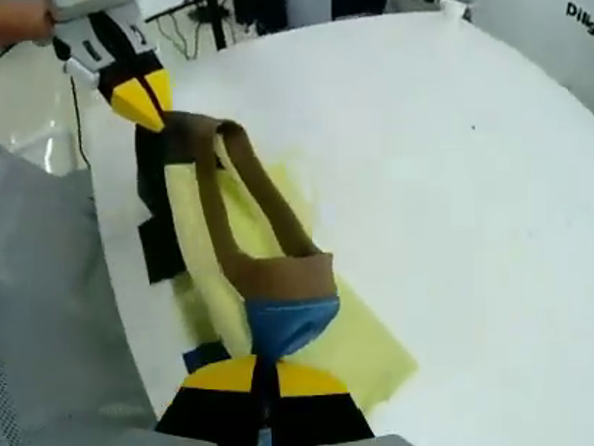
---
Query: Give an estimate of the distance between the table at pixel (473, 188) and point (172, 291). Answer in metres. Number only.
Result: 0.413
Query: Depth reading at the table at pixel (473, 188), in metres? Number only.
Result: 0.383
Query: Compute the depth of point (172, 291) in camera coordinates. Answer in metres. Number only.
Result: 0.307
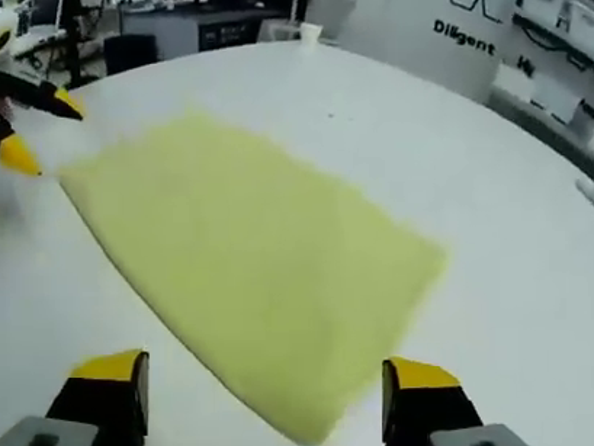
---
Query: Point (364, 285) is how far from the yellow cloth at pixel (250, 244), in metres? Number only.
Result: 0.096
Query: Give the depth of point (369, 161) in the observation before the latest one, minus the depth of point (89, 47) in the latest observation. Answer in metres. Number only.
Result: -2.719
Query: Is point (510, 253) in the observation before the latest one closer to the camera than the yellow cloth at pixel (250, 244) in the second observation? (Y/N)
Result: N.
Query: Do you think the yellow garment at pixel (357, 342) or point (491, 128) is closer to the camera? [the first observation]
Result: yellow garment at pixel (357, 342)
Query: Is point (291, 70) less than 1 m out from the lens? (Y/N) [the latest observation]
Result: Y.
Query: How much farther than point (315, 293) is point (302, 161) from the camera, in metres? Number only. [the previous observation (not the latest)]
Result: 0.278
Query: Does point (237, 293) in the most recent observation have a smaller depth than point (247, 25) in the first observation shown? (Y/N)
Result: Y.
